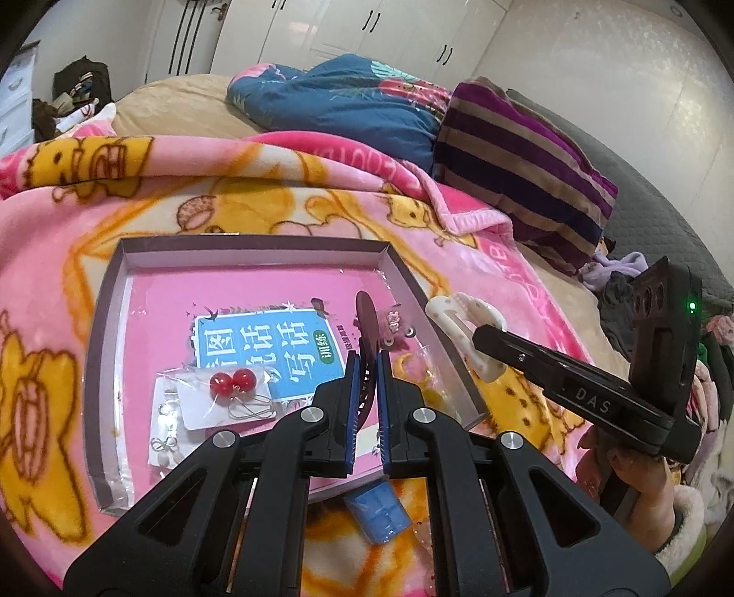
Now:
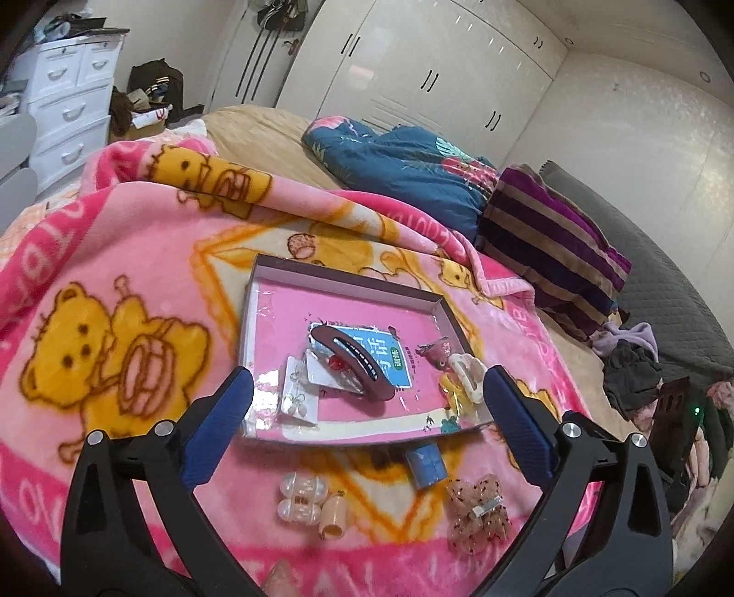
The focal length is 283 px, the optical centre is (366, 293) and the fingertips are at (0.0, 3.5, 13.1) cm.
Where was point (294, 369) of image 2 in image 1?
[164, 397]
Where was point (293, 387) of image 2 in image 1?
[163, 425]
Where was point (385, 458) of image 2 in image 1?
[316, 507]
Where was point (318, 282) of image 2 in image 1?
[205, 256]
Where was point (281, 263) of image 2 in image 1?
[153, 243]
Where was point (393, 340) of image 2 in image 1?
[318, 320]
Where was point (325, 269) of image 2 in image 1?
[216, 237]
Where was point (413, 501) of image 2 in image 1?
[367, 556]
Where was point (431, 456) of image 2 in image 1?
[382, 501]
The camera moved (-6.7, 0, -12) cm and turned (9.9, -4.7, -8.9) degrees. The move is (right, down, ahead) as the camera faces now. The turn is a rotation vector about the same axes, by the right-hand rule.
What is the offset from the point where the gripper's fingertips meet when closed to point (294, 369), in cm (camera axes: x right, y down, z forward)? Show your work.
Match in image 1: (164, 397)
Lens distortion: too large to triangulate
Depth: about 26.5 cm
Right of the camera: about -7.1 cm
Down from the camera: about 7.5 cm
Offset = (right, down, depth) - fingertips = (-7.1, 7.5, 26.5) - (0.0, 3.5, 13.1) = (-7.1, 4.0, 13.4) cm
Between the fingers? no
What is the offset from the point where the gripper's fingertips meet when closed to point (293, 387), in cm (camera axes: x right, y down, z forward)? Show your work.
Match in image 1: (163, 425)
Lens distortion: too large to triangulate
Depth: about 25.1 cm
Right of the camera: about -6.9 cm
Down from the camera: about 8.9 cm
Offset = (right, down, depth) - fingertips = (-6.9, 8.9, 25.1) - (0.0, 3.5, 13.1) = (-6.9, 5.4, 12.0) cm
Between the fingers? no
